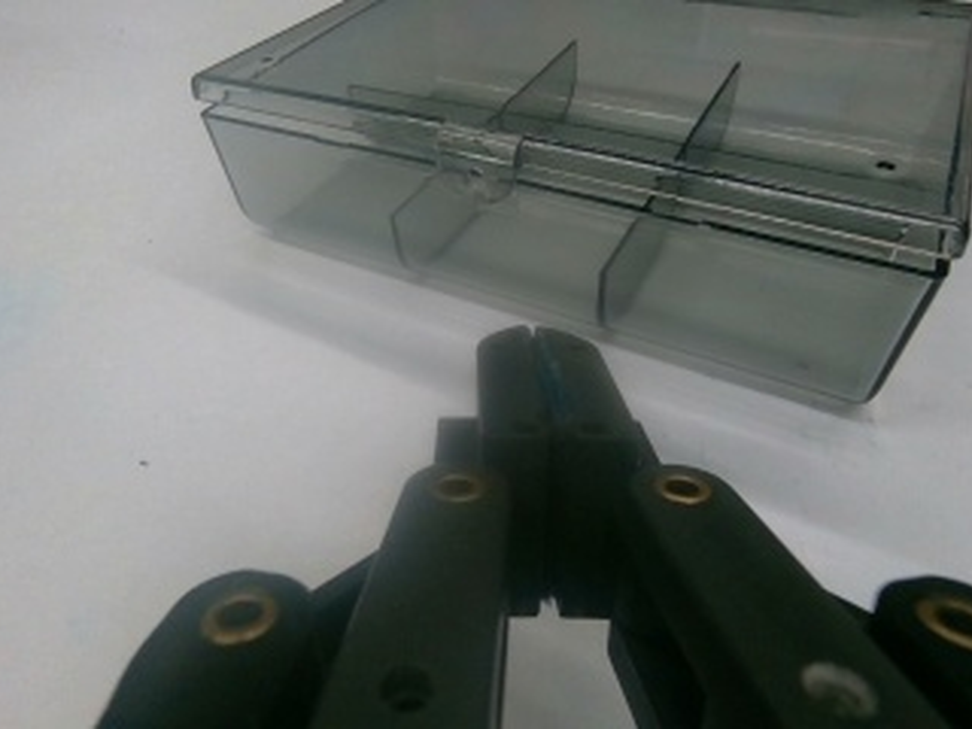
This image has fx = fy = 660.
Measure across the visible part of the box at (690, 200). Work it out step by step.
Physical size ~ 18.3 cm
Edge pixels: (241, 200), (970, 200)
Apparent size = 970 - 241 = 729 px
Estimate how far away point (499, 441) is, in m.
0.079
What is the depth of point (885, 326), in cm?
12.6
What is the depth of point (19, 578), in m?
0.137
